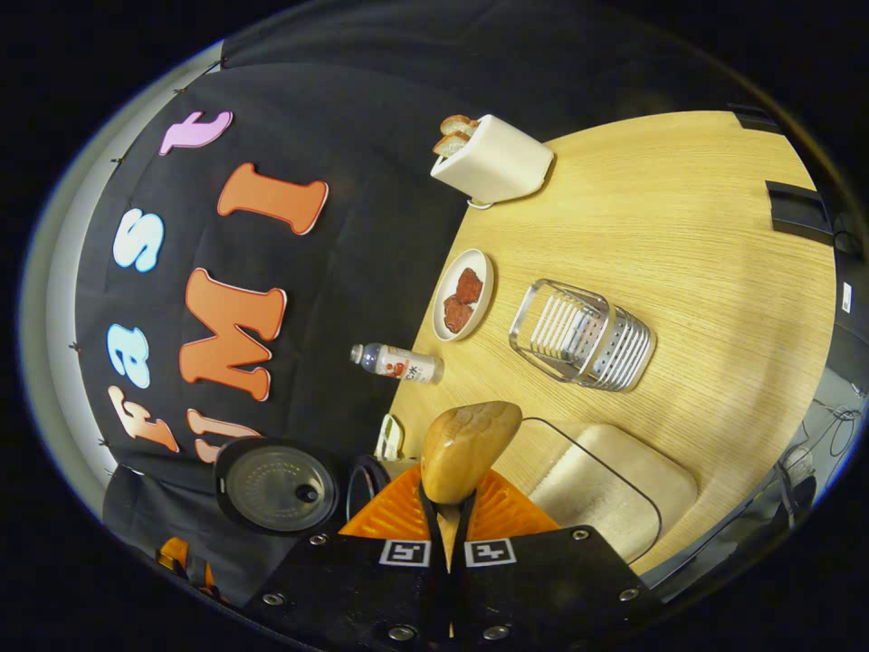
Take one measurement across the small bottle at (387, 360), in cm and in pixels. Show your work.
Physical size ~ 18.7 cm
Edges: (351, 353), (442, 372)
Size in the image = sqrt((442 - 351)**2 + (372 - 353)**2) = 93 px
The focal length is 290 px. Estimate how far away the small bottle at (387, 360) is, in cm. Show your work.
Distance from the camera = focal length * physical size / size in the image = 290 * 18.7 / 93 = 58.3 cm
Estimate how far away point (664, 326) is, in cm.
21.4
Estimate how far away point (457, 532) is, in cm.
7.7
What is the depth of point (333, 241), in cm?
68.2
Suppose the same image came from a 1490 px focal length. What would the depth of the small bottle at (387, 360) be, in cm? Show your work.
Distance from the camera = focal length * physical size / size in the image = 1490 * 18.7 / 93 = 299.6 cm
